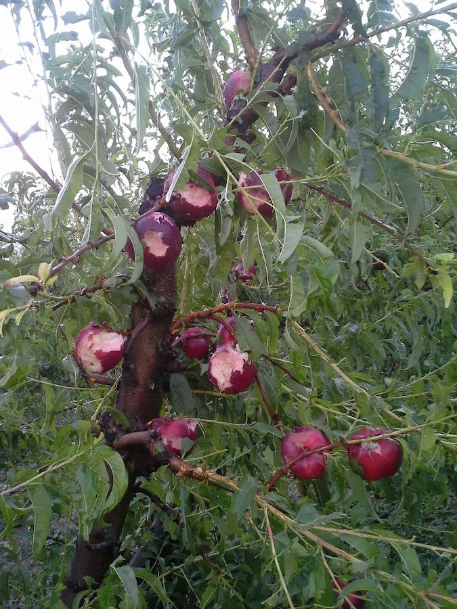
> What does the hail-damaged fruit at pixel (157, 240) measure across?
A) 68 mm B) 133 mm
A)
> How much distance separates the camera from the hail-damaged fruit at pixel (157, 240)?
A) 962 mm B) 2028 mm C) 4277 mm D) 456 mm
A)
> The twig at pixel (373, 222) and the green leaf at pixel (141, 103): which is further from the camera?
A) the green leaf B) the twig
B)
